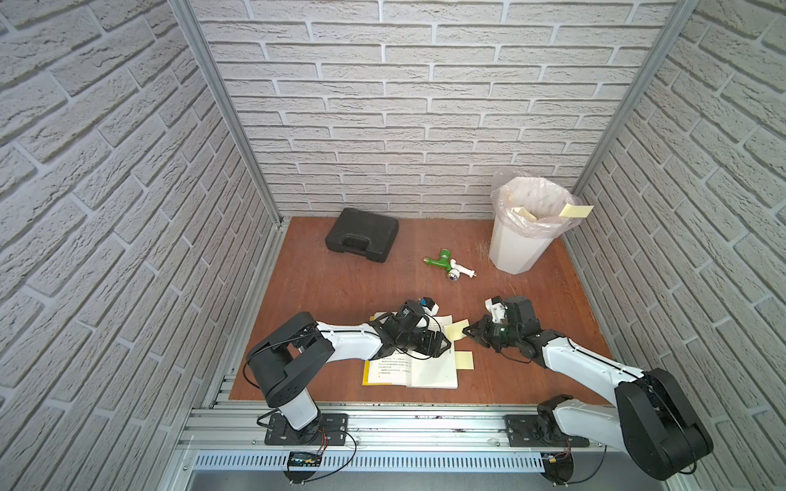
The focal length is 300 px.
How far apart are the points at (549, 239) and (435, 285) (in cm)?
38.8
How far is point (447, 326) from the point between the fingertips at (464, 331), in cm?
5.4
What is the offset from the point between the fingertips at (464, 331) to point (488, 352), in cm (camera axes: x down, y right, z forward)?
6.6, 7.7, 1.6
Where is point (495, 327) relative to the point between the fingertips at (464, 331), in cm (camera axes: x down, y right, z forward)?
-3.6, 6.3, -9.5
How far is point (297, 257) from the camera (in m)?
1.110
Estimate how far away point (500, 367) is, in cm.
86.2
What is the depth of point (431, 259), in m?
1.085
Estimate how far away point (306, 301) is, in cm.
99.3
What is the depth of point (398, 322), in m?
0.704
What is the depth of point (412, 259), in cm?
111.1
